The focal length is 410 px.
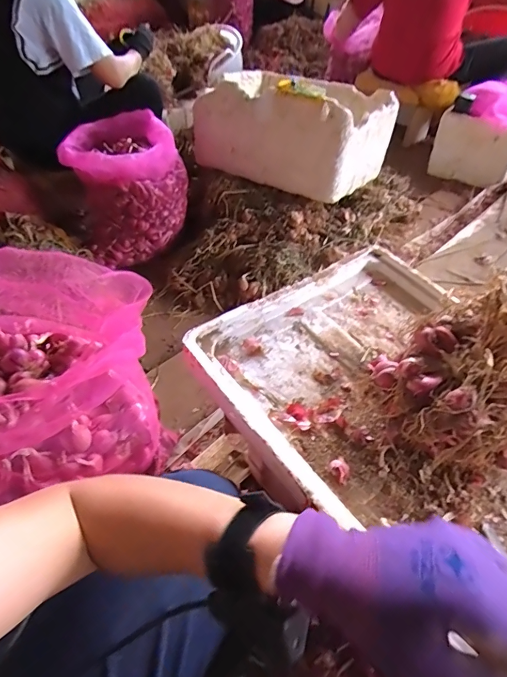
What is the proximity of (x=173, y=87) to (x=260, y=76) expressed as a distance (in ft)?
1.10

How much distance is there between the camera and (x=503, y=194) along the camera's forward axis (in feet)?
5.32

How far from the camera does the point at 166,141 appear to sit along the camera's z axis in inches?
46.36

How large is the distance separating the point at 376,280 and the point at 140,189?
77.6 cm

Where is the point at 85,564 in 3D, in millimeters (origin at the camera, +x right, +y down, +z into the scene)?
(-132, 177, 318)

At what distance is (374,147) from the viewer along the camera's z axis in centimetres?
133.5

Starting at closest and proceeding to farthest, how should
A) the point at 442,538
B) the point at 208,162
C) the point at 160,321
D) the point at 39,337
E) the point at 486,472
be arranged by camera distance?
the point at 442,538 < the point at 486,472 < the point at 39,337 < the point at 160,321 < the point at 208,162

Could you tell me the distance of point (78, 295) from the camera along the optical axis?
531 mm

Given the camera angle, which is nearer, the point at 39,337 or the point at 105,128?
the point at 39,337

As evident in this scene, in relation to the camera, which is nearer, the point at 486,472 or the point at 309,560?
the point at 309,560

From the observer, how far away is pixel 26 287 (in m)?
0.51

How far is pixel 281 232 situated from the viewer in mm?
1275

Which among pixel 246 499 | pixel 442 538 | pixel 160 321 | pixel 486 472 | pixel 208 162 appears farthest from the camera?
pixel 208 162

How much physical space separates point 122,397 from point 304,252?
88.2 centimetres

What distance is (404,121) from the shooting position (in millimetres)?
1903

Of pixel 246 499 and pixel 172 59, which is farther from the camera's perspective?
pixel 172 59

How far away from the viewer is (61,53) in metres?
1.22

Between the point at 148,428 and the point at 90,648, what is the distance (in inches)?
8.90

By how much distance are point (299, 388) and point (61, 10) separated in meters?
1.33

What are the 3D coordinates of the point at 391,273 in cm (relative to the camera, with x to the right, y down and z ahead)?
(24.0, -11.4, 70.6)

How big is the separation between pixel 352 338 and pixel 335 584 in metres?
0.43

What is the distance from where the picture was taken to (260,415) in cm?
50.1

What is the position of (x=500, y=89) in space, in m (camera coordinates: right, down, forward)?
(0.984, -0.992, 1.618)
